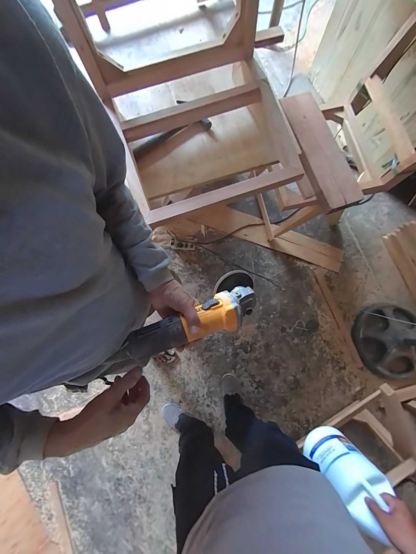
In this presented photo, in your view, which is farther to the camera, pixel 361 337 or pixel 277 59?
pixel 277 59

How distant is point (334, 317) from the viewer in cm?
129.2

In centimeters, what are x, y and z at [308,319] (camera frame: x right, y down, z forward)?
(58.9, 24.9, 129.6)

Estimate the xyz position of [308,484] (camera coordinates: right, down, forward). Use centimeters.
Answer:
(21.0, 43.4, 46.3)

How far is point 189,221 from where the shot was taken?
1.44 m

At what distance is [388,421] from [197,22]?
6.312ft

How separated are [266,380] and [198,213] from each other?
1080mm

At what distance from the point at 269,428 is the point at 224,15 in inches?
56.57

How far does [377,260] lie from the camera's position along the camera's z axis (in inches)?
53.65

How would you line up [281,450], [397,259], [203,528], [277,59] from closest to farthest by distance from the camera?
[203,528]
[281,450]
[397,259]
[277,59]

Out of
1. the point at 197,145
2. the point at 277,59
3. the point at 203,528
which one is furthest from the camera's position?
the point at 277,59

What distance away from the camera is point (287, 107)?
3.275ft

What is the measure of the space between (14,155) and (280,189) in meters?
0.98

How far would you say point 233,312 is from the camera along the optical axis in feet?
1.37

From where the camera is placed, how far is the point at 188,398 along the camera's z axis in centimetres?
122.5

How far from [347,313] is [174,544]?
56.63 inches

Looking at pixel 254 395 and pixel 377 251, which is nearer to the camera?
pixel 254 395

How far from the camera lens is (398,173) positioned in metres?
0.92

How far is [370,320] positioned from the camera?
1.24m

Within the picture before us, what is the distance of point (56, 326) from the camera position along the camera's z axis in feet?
0.77

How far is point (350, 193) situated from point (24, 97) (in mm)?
1060

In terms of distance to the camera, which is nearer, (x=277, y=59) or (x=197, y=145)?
(x=197, y=145)

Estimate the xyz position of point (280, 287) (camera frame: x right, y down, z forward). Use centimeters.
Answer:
(43.8, 6.1, 133.9)
